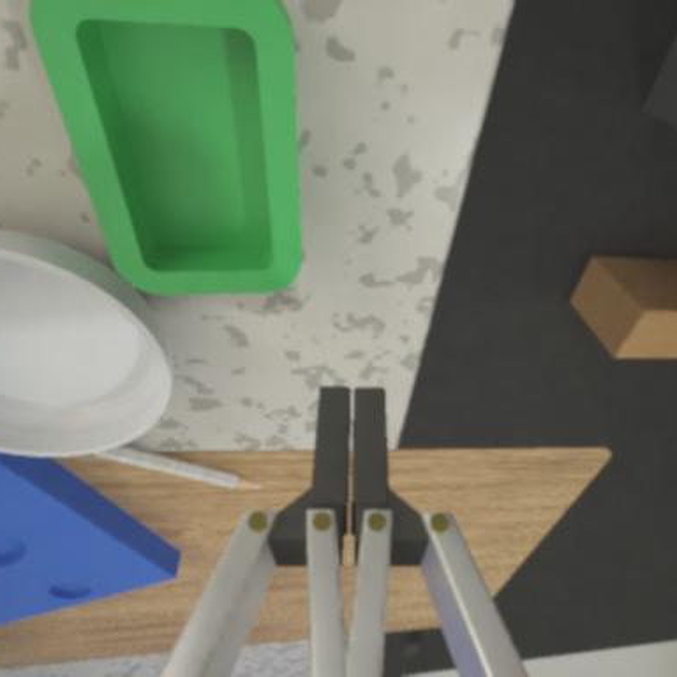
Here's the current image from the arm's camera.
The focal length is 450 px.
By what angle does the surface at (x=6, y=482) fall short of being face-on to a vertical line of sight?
About 1°
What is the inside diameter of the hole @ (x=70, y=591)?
About 2.2 centimetres
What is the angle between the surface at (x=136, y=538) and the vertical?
About 1°
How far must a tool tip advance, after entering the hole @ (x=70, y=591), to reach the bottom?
About 0.4 centimetres
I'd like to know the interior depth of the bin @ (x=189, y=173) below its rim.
About 1.5 centimetres
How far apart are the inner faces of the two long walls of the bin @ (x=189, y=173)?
About 3.7 centimetres
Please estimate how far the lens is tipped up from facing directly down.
About 41°
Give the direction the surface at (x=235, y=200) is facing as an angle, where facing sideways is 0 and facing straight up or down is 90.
About 90°
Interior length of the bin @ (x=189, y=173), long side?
About 6.0 centimetres
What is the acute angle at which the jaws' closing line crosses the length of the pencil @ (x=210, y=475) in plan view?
About 33°
